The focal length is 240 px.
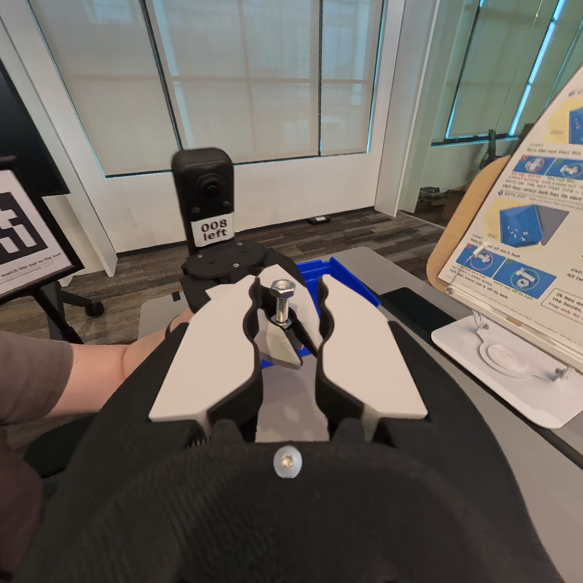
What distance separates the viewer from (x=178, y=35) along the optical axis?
6.568 feet

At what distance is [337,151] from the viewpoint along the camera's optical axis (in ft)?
9.911

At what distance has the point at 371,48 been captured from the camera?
2.616 meters

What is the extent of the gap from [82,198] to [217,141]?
4.334ft

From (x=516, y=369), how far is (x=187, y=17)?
307.5 centimetres

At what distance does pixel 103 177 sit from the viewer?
86.55 inches

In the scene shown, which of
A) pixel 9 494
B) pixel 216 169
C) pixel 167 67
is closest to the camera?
pixel 216 169

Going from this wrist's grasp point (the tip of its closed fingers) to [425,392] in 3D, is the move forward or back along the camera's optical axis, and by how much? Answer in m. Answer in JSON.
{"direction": "back", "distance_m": 0.077}

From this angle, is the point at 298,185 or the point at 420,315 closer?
the point at 420,315

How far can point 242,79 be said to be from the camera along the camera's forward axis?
231.5cm

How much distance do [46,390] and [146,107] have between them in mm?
2684

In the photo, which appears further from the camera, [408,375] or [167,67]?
[167,67]

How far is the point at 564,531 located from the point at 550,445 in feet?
0.353

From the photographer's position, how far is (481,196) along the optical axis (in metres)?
0.414

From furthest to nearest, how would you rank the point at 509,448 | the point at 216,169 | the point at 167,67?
1. the point at 167,67
2. the point at 509,448
3. the point at 216,169

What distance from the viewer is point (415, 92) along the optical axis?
2.617m

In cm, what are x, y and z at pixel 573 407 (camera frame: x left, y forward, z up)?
(-45.6, 39.6, -18.7)

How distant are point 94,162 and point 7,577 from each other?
2.740 meters

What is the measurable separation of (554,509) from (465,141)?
15.840ft

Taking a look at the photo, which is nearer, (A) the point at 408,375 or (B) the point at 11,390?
(A) the point at 408,375

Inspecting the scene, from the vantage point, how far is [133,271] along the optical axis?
7.634 ft

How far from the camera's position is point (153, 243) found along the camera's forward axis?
2636 mm

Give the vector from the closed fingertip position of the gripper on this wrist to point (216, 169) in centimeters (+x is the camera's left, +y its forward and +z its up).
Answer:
(5.5, 3.7, 8.4)

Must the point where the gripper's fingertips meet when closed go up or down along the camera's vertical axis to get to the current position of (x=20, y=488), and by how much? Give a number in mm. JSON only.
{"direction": "down", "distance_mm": 242}

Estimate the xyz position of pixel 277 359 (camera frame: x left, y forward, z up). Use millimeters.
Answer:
(8, 144, -40)

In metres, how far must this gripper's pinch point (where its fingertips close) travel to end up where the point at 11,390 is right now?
0.388

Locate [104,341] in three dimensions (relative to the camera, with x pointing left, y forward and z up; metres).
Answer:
(1.203, 1.572, -0.321)
